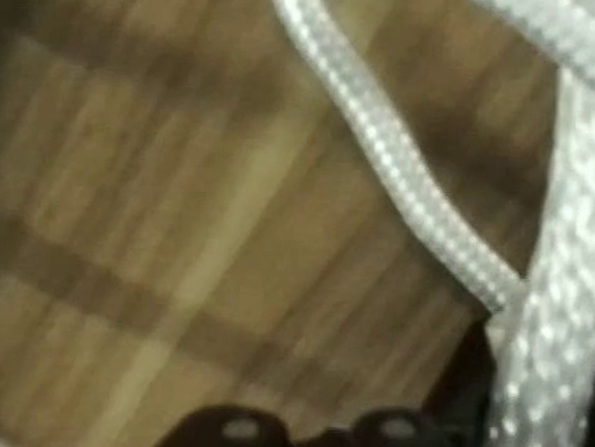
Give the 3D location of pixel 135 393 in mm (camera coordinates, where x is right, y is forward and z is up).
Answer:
(-26, 167, -28)

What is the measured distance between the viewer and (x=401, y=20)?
0.148 meters

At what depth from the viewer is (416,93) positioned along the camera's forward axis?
152 mm

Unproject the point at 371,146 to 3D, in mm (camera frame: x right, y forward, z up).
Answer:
(11, 152, 11)

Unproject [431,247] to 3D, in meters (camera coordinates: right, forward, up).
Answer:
(0.021, 0.158, -0.004)

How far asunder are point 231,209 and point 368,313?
0.028 m

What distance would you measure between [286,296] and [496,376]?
0.035m

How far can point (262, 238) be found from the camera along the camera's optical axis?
159 millimetres

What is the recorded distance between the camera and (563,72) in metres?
0.140

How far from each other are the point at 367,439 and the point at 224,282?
0.045m

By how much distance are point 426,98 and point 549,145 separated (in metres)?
0.021

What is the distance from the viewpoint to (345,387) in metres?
0.168

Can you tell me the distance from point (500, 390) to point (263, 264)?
41 mm

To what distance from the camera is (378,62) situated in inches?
5.92

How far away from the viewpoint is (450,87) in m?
0.152

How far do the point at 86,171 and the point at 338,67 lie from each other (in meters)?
0.041

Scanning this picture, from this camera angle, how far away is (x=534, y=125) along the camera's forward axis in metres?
0.154

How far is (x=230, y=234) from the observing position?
0.520 feet
